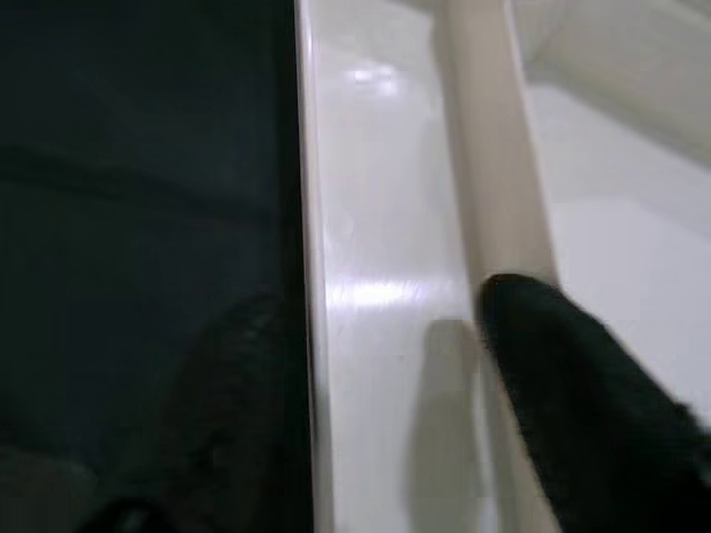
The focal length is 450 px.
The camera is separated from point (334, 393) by 4.3 inches.
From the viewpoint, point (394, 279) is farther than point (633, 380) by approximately 2.7 inches.
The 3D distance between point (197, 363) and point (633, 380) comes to 2.6 inches.
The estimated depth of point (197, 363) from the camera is 2.9 inches.
